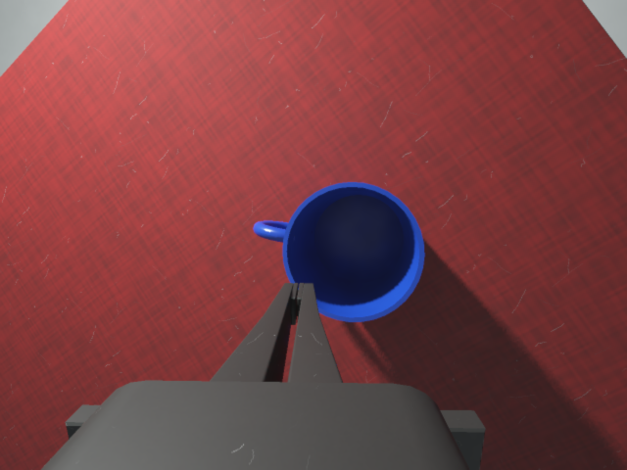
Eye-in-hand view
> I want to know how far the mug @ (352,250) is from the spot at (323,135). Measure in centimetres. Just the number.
11.3
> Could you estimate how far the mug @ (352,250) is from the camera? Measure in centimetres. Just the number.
28.8
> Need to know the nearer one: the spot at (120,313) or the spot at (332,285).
spot at (332,285)
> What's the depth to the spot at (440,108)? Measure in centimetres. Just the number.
26.7
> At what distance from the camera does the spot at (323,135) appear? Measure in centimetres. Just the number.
28.9
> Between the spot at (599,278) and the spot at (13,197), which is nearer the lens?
spot at (599,278)
